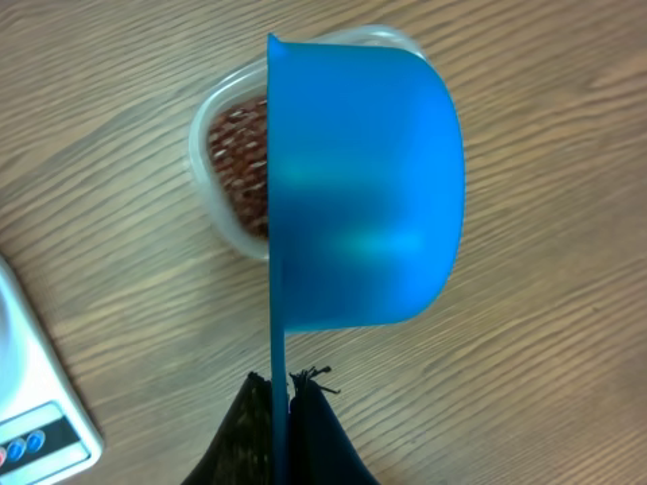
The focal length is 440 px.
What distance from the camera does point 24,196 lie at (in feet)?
0.971

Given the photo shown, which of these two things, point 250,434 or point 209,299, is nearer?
point 250,434

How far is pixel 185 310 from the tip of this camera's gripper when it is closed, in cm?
25.6

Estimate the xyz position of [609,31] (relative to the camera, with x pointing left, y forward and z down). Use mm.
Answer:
(-239, 380, -177)

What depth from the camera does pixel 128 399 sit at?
328mm

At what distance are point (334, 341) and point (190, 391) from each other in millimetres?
121

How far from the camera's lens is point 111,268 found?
0.315 m

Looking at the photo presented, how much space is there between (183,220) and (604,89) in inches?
14.44

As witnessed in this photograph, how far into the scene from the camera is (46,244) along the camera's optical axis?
0.992 feet

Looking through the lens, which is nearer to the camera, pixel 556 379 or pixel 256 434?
pixel 256 434

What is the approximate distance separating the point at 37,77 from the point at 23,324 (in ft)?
0.566

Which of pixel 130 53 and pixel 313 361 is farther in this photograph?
pixel 313 361

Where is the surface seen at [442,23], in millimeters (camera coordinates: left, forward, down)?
(-93, 349, -173)

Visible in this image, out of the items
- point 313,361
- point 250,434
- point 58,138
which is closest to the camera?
point 250,434

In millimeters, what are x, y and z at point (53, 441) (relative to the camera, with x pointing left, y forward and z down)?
(195, 301, 144)

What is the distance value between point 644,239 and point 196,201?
1.297 feet

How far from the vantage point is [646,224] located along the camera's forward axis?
41.0 centimetres

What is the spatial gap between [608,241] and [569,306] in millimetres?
67

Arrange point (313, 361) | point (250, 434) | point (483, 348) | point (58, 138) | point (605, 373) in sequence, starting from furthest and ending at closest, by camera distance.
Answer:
point (605, 373), point (483, 348), point (313, 361), point (58, 138), point (250, 434)

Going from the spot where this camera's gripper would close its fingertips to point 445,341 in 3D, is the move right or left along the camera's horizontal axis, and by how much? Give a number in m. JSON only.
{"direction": "right", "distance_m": 0.110}

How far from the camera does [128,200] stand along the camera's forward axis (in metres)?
0.312

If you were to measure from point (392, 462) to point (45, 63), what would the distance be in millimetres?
417

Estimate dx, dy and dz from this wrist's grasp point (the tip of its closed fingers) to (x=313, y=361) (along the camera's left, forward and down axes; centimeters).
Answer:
(0.2, 26.3, 6.3)

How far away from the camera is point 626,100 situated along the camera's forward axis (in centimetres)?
39.1

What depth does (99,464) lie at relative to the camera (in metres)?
0.328

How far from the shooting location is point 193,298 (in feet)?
1.084

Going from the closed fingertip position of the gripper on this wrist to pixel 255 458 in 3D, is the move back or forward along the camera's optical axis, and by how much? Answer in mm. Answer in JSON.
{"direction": "back", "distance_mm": 35}
